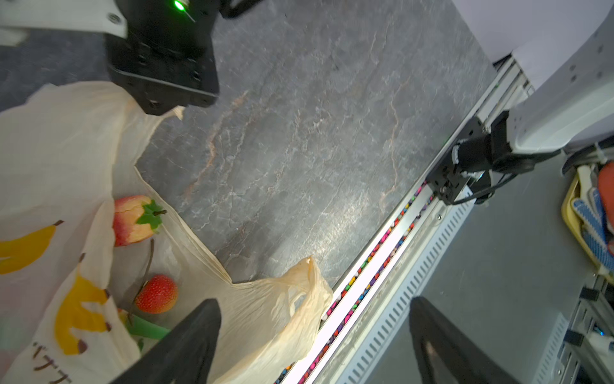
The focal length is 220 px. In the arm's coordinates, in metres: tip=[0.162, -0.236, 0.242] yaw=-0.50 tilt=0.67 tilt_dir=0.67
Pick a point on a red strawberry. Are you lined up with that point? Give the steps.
Red strawberry: at (156, 299)
Spot straight below the gripper: (260, 250)
Offset right in the picture ~ -0.117 m
Offset up in the picture ~ -0.044 m
Picture right, in the arm's axes = (cos(yaw), sin(yaw)) = (cos(-0.50), sin(-0.50)) = (0.878, -0.479)
Picture up, in the arm's axes = (-sin(yaw), cos(yaw)) = (0.479, 0.878)
Move = offset right * picture right + offset up * picture up = -0.117 * (0.878, -0.479) + (-0.044) * (0.479, 0.878) = (-0.124, 0.017) m
New position = tip + move = (0.162, -0.236) + (-0.124, 0.017) = (0.038, -0.219) m
Length of the move = sqrt((-0.124)**2 + 0.017**2) = 0.125 m
Lined up (within 0.02 m)? 0.125 >= 0.02, so no
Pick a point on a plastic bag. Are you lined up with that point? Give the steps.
Plastic bag: at (75, 138)
Spot straight below the gripper: (260, 250)
Offset right in the picture ~ -0.171 m
Offset up in the picture ~ 0.107 m
Picture right, in the arm's axes = (cos(yaw), sin(yaw)) = (cos(-0.50), sin(-0.50)) = (0.878, -0.479)
Picture up, in the arm's axes = (-sin(yaw), cos(yaw)) = (0.479, 0.878)
Move = offset right * picture right + offset up * picture up = -0.171 * (0.878, -0.479) + 0.107 * (0.479, 0.878) = (-0.099, 0.176) m
New position = tip + move = (0.162, -0.236) + (-0.099, 0.176) = (0.063, -0.060) m
Length of the move = sqrt((-0.099)**2 + 0.176**2) = 0.202 m
Lined up (within 0.02 m)? 0.202 >= 0.02, so no
